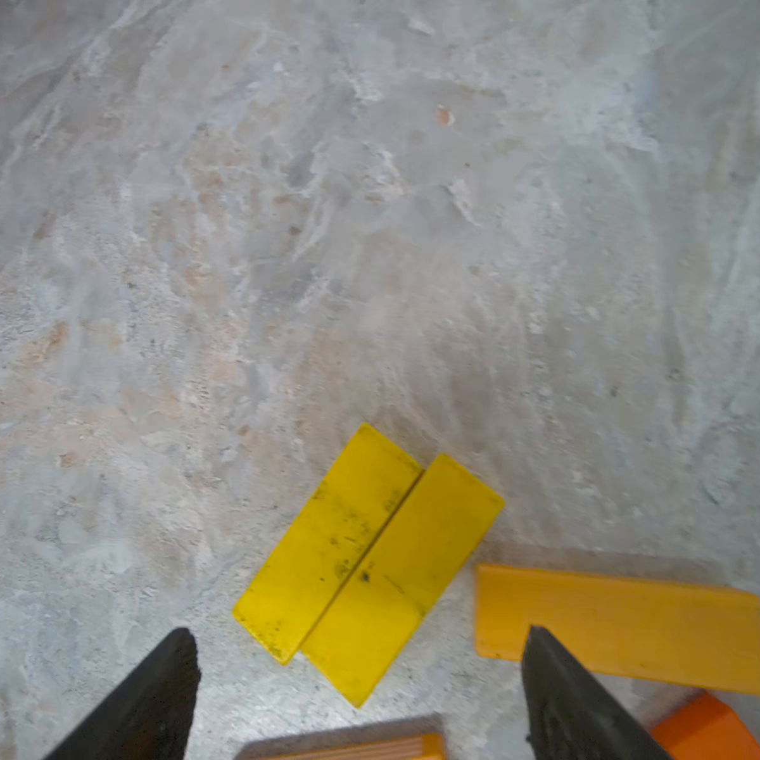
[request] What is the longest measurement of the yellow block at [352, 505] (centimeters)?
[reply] 8.9 centimeters
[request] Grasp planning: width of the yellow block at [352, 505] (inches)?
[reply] 1.1 inches
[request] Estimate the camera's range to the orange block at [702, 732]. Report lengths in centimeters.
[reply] 14.4 centimeters
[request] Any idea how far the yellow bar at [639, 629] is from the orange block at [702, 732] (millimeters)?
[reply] 38 millimeters
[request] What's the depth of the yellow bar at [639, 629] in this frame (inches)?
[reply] 5.7 inches
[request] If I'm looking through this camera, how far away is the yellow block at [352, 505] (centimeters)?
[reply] 17.0 centimeters
